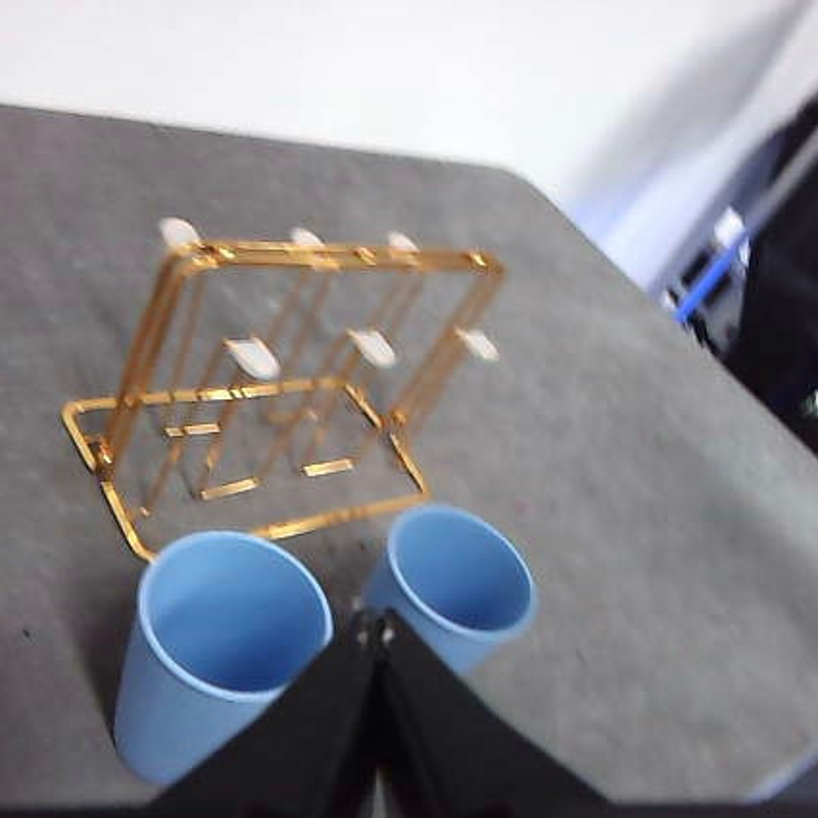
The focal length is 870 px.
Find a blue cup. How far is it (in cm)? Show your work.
Position in the image: (235, 615)
Endpoints: (115, 728), (288, 555)
Apparent size = √((288 − 115)² + (728 − 555)²) = 245 px
Real size ≈ 11.3 cm
Distance from the camera = focal length × real size ÷ apparent size = 870 × 11.3 ÷ 245 = 40.1 cm
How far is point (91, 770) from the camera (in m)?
0.40
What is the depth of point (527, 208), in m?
1.11
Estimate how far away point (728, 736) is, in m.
0.59
